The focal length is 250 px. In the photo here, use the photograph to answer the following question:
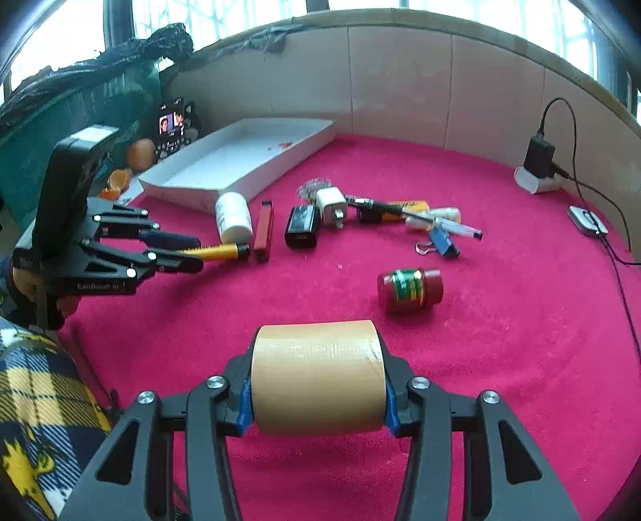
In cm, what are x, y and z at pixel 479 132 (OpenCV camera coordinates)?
(31.1, -26.5, 34.8)

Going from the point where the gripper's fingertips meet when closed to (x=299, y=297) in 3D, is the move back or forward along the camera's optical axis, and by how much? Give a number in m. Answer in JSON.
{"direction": "forward", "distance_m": 0.061}

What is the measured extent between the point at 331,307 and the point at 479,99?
18.33 inches

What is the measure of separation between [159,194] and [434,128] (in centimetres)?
51.0

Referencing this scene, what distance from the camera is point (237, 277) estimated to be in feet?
0.69

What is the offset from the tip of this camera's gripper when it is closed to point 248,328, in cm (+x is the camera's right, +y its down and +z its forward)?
(-5.3, 0.7, 4.5)

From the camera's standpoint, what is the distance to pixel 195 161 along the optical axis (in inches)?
17.09

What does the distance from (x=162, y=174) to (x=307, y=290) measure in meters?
0.40

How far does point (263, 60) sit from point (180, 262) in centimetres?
51.0

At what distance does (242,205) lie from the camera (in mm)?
235

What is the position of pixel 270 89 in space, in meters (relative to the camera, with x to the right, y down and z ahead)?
(-0.110, -0.412, 0.446)

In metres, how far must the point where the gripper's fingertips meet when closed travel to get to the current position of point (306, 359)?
0.05

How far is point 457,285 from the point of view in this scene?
0.18 m

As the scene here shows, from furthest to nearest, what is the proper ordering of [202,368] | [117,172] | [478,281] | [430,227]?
1. [117,172]
2. [430,227]
3. [478,281]
4. [202,368]

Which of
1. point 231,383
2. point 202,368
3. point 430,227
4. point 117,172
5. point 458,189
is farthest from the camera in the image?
point 117,172

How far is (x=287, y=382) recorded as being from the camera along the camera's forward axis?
79 millimetres

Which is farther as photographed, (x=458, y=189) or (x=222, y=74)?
(x=222, y=74)

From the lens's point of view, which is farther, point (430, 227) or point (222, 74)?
point (222, 74)

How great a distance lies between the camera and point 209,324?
17.8 cm

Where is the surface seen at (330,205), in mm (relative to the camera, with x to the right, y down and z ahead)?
(12, -62, 234)

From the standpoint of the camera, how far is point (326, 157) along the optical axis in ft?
1.25

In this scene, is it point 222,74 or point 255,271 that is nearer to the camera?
point 255,271

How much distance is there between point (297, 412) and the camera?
7.6 centimetres

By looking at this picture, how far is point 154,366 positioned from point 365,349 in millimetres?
166

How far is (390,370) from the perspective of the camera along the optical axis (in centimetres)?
8.3

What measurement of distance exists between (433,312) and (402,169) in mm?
250

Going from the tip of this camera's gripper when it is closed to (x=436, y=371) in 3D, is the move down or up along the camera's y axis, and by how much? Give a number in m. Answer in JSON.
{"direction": "down", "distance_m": 0.030}
